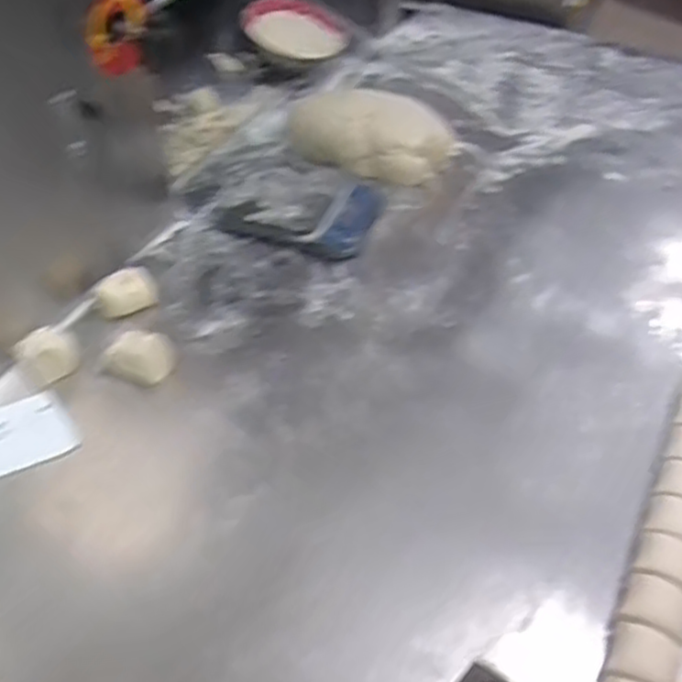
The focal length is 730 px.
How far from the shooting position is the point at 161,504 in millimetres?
699

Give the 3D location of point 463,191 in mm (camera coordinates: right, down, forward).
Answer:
(178, -218, 1064)

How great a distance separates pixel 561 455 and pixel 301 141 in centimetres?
64.5

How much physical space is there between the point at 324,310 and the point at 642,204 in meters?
0.530

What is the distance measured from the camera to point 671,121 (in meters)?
1.210

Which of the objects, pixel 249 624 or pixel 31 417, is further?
pixel 31 417

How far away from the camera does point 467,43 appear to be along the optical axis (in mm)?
1399

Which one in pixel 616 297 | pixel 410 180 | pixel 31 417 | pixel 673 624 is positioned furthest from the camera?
pixel 410 180

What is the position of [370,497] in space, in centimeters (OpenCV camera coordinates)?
(2.8, 14.9, 69.5)

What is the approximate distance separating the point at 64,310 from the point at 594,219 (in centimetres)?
72.1

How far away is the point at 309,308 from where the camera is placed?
885mm

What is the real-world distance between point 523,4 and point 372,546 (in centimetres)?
142.7

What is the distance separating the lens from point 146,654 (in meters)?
0.588

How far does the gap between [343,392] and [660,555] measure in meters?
0.337

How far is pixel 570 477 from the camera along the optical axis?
735 millimetres

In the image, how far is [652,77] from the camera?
1.321 m

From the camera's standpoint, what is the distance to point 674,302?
89.3 cm

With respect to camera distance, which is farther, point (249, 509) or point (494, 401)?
point (494, 401)

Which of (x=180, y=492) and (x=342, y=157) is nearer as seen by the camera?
(x=180, y=492)

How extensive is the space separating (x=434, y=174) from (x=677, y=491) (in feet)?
1.913

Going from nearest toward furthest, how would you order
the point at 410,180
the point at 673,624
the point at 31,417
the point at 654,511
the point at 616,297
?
the point at 673,624 < the point at 654,511 < the point at 31,417 < the point at 616,297 < the point at 410,180

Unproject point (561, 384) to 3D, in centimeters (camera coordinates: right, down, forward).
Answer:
(24.5, 4.8, 81.4)

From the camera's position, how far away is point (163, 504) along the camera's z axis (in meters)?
0.699
